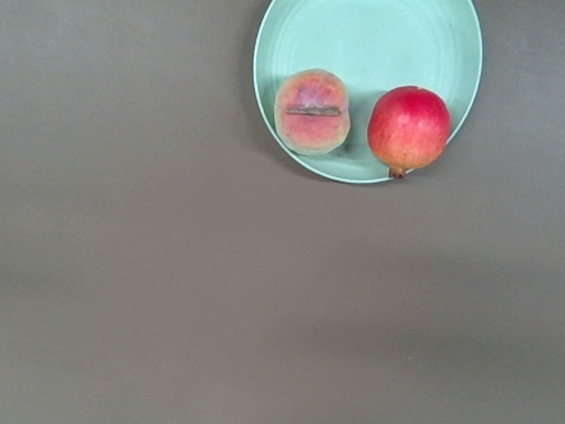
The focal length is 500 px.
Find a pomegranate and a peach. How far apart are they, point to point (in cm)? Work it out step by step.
Pomegranate: pixel (408, 128), depth ≈ 46.0 cm
Peach: pixel (313, 119), depth ≈ 46.7 cm
Difference across the image ≈ 8.9 cm
Depth difference = 46.7 − 46.0 = 0.7 cm
Straight-line distance = √(difference across the image² + depth difference²) = √(8.9² + 0.7²) = 8.9 cm
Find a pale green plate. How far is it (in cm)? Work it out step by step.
Location: (385, 23)
Edges: (254, 71), (480, 71)
Size in pixels = 480 − 254 = 226 px
Real size ≈ 22.7 cm
Distance from the camera = focal length × real size ÷ size in pixels = 500 × 22.7 ÷ 226 = 50.2 cm
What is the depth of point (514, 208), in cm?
54.7
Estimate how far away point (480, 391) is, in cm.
61.3
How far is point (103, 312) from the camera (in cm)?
59.9
